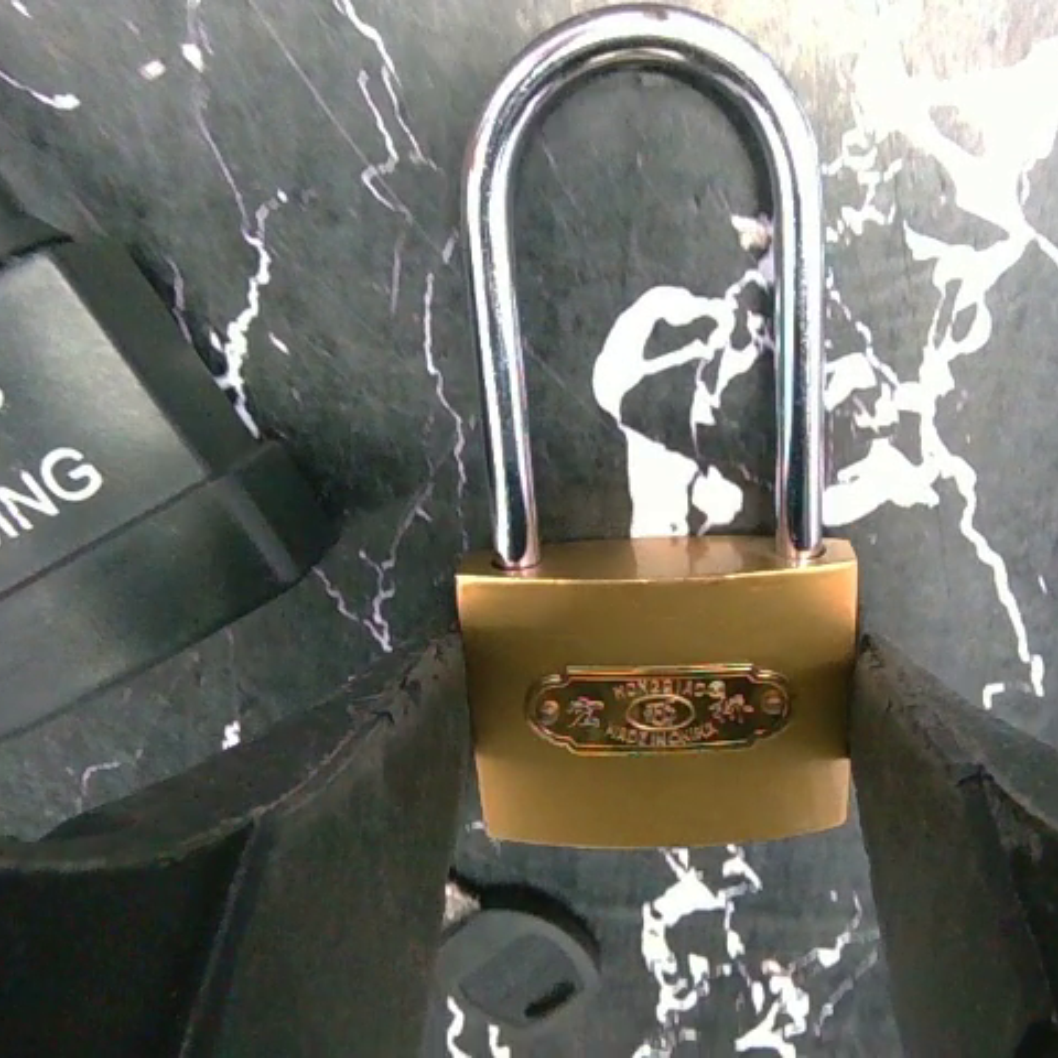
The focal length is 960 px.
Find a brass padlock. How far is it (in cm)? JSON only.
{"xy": [655, 649], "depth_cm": 13.6}
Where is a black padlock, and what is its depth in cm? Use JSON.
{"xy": [27, 497], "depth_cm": 11.1}
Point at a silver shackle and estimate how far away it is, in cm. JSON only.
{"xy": [688, 56], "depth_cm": 11.5}
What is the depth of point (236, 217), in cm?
12.5
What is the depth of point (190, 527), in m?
0.11
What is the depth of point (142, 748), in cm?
15.6
